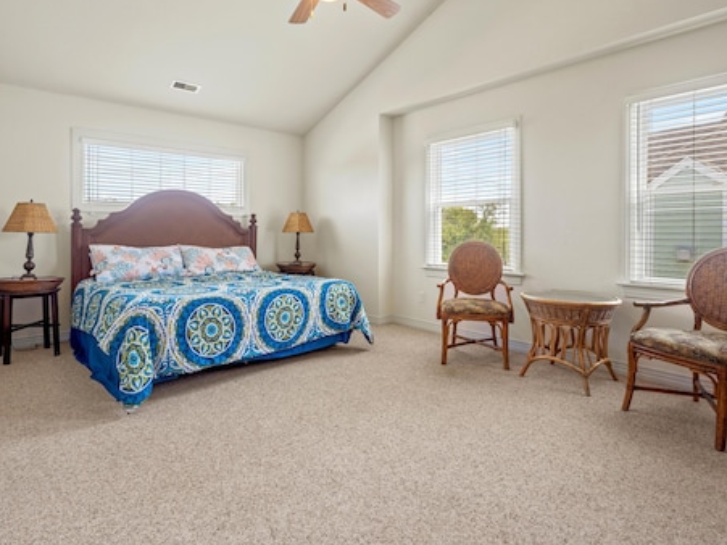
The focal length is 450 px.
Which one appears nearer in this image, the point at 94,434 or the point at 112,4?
the point at 94,434

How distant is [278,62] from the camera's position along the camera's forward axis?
14.7 ft

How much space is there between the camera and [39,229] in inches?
148

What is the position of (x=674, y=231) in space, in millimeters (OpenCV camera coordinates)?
(2247, -308, 3343)

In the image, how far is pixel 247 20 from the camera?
3.84 metres

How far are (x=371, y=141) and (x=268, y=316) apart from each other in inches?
103

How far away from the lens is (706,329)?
3.21 m

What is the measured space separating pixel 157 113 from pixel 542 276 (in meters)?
4.36

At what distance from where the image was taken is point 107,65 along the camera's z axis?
3980mm

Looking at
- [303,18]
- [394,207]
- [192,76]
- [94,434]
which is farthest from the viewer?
[394,207]

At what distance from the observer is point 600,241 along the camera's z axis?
3657 mm

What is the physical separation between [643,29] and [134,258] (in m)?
4.61

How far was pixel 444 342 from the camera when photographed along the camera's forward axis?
3.78 meters

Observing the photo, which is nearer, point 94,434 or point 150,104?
point 94,434

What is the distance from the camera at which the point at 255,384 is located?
3.25m

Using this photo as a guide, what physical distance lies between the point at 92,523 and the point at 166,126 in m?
4.34

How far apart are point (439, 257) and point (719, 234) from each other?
2402 millimetres

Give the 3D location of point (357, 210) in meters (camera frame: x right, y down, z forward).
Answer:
(-0.09, -0.76, 5.40)

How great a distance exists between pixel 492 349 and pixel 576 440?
1824 mm

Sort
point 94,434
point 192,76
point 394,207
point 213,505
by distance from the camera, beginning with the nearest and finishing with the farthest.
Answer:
point 213,505 → point 94,434 → point 192,76 → point 394,207

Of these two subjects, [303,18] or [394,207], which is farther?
[394,207]

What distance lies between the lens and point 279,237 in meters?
5.95

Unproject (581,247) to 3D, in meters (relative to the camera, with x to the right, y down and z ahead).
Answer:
(1.78, -0.22, 3.77)
